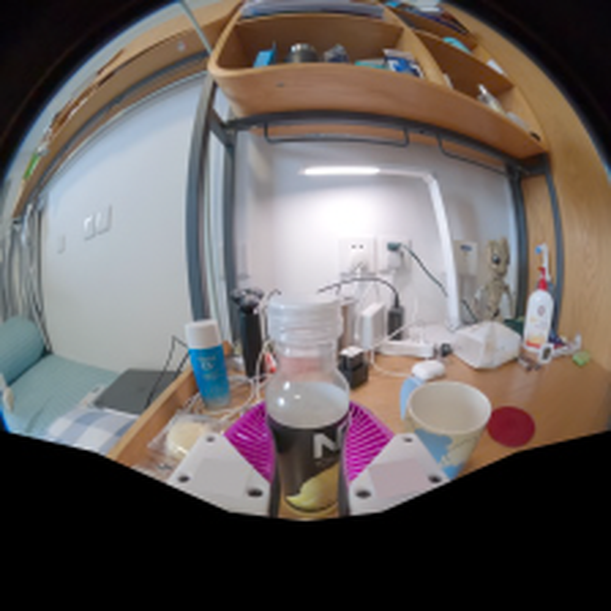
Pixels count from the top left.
distance camera pixel (x=178, y=325)
74.0 cm, roughly.
Estimate how far from the lens the pale box at (x=486, y=345) is.
38.4 cm from the camera.
Camera distance of pixel (x=394, y=195)?
Roughly 61.4 cm.
How far do you reckon pixel (x=105, y=276) is from the pale box at (x=486, y=345)?
Close to 129.0 cm.
